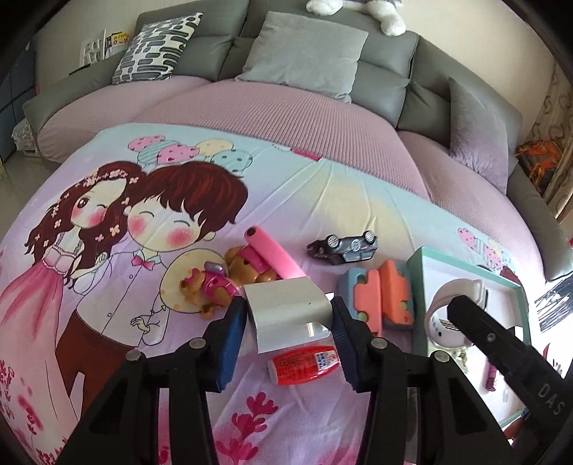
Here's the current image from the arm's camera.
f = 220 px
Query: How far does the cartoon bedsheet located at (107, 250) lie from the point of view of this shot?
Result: 17.6 centimeters
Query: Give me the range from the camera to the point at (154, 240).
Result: 19.6 centimeters
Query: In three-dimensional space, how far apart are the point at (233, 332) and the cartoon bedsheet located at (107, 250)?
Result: 18.6 centimeters
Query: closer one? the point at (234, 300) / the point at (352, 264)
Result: the point at (234, 300)
